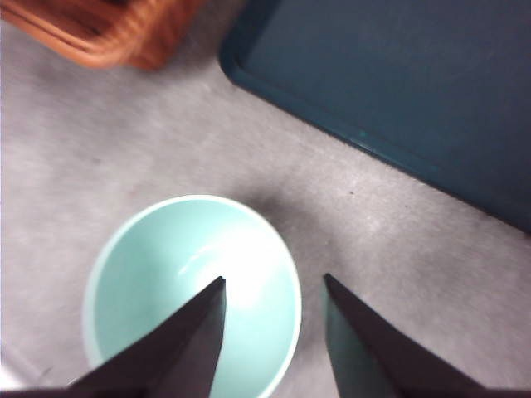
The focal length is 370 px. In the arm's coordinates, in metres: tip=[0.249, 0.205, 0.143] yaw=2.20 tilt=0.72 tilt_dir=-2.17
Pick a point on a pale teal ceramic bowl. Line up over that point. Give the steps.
Pale teal ceramic bowl: at (150, 273)
Spot straight below the gripper: (326, 300)
Offset right in the image ≈ -0.107 m
Offset up in the image ≈ 0.016 m
Image right, in the arm's axes = (cos(yaw), sin(yaw)) = (cos(2.20), sin(2.20)) = (-0.589, 0.808)
Image up, in the arm's axes = (-sin(yaw), cos(yaw)) = (-0.808, -0.589)
Move = offset right × image right + offset up × image up = -0.107 × (-0.589, 0.808) + 0.016 × (-0.808, -0.589) = (0.050, -0.096) m
Target = tip + move = (0.249, 0.205) + (0.050, -0.096) = (0.299, 0.109) m
Distance to move = √(0.050² + (-0.096)²) = 0.108 m
Already lined up (within 0.02 m)? 0.108 ≥ 0.02, so no
